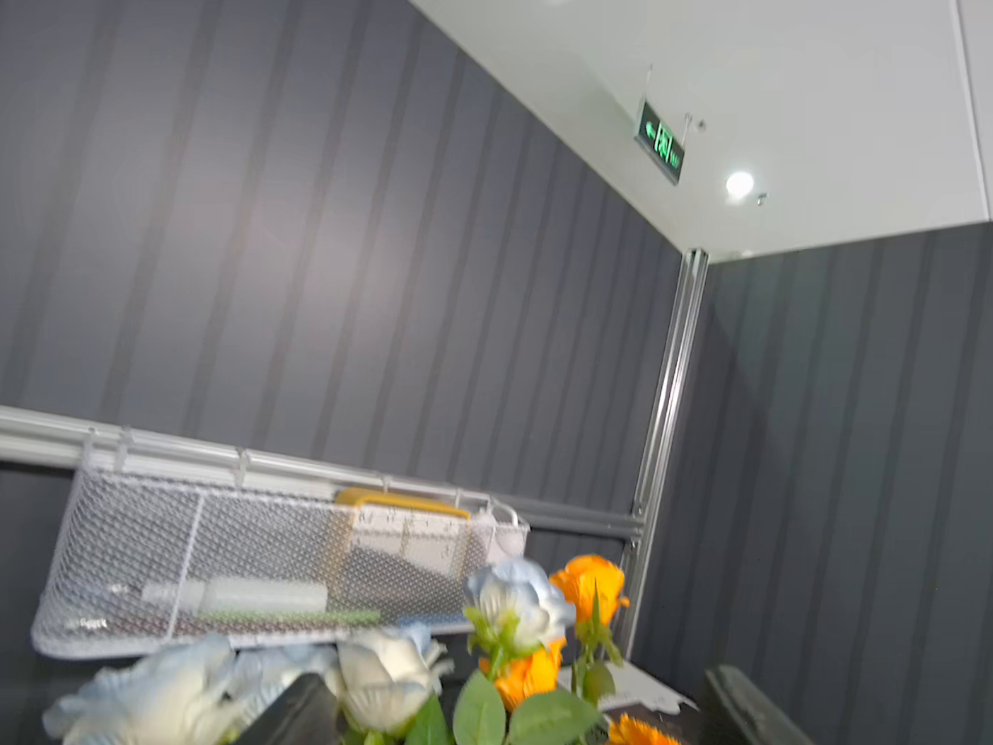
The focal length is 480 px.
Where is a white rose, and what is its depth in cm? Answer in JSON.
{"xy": [391, 670], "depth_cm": 28.1}
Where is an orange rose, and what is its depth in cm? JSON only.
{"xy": [589, 579], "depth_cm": 45.1}
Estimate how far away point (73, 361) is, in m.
0.373
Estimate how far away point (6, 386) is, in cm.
35.2
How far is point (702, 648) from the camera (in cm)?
73.1
